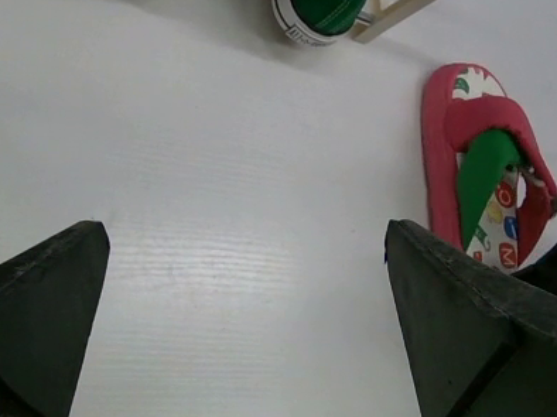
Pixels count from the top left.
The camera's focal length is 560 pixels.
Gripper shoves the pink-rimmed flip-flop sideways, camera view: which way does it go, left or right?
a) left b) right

b)

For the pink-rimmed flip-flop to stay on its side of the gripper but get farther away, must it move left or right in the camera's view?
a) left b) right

b)

